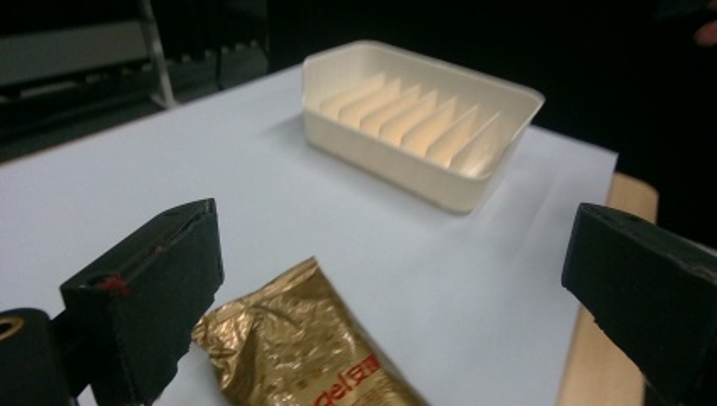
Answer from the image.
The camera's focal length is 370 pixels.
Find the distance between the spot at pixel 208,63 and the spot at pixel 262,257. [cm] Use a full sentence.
The actual distance between the spot at pixel 208,63 and the spot at pixel 262,257 is close to 241.3 centimetres.
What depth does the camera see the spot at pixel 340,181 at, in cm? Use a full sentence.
The estimated depth of the spot at pixel 340,181 from the camera is 38.7 centimetres.
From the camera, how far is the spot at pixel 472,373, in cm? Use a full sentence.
The distance from the camera to the spot at pixel 472,373 is 23.9 centimetres.
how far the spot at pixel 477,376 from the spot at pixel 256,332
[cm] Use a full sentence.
The straight-line distance between the spot at pixel 477,376 and the spot at pixel 256,332 is 14.4 centimetres.
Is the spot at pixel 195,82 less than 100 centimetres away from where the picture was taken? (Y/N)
N
